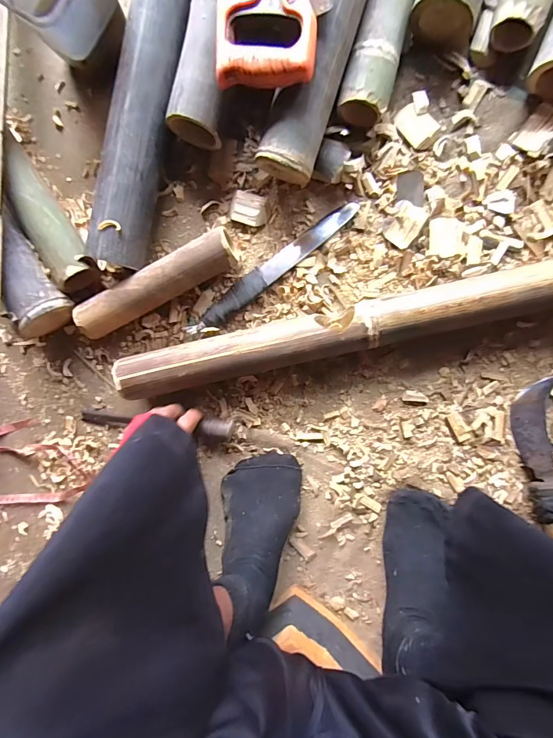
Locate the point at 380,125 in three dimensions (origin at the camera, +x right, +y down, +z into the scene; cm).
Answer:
(13.3, -31.1, 49.3)

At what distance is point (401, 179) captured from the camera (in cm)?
50.4

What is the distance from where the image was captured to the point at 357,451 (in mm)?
538

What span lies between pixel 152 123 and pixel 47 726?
0.56 m

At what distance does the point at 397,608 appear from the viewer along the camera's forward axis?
0.47 meters

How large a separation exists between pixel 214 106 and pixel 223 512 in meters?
0.53

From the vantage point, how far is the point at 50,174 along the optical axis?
0.56 meters

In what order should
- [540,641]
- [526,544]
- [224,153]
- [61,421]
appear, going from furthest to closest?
[61,421] > [224,153] > [526,544] > [540,641]

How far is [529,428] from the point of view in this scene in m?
0.50

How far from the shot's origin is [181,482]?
29.0 cm

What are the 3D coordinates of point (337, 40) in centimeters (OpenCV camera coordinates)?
(6.8, -36.6, 43.0)

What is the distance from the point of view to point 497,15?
0.45 metres

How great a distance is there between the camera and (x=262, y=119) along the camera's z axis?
1.666 ft

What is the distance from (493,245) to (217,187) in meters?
0.38

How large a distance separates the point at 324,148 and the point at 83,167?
34.5 centimetres

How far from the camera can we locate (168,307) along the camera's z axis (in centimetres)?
55.9

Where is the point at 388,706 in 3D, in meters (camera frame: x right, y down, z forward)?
(0.091, 0.275, 0.314)

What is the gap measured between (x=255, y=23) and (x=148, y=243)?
11.08 inches

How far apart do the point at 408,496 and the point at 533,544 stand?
0.22 meters

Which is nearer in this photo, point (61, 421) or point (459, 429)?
point (459, 429)

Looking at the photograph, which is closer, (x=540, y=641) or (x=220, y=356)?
(x=540, y=641)

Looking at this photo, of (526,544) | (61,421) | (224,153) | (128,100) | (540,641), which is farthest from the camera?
(61,421)
